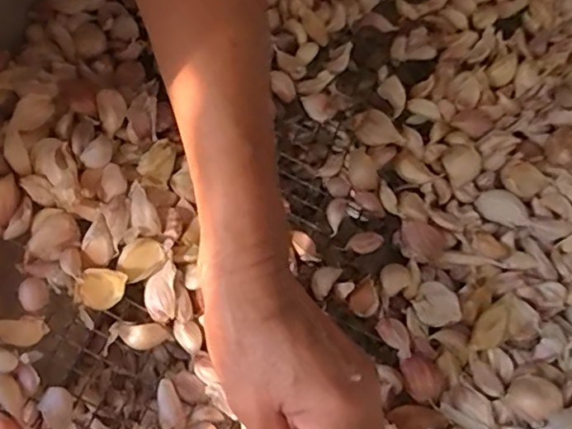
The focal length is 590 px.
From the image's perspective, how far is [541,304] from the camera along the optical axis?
426 millimetres

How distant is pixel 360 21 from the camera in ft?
1.593

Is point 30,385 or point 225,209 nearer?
point 225,209

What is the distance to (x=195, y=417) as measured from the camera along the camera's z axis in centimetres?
34.8

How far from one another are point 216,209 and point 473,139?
0.249 meters

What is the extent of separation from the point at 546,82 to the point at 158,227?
1.051 feet

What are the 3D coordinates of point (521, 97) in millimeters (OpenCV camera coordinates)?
(177, -90, 486)

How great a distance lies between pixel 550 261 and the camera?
1.445 ft

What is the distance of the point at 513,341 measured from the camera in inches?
16.03

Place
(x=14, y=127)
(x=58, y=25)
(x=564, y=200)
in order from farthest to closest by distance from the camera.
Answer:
(x=564, y=200) → (x=58, y=25) → (x=14, y=127)

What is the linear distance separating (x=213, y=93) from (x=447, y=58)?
269mm

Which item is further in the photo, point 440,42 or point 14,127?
point 440,42

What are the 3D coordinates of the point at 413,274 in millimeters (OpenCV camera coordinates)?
(84, 41, 416)

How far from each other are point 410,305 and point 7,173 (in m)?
0.281

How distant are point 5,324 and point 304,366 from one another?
0.180 meters

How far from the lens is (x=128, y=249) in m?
0.360

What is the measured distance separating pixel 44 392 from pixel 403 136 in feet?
0.994

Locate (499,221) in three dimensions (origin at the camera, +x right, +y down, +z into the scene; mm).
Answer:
(146, 5, 439)

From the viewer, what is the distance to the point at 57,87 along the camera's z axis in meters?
0.370

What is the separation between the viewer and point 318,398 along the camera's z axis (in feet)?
0.862

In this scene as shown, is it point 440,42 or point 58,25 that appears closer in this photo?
point 58,25

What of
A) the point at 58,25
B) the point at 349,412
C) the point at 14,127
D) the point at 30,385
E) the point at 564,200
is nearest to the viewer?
the point at 349,412

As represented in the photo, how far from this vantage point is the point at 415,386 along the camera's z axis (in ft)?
1.289
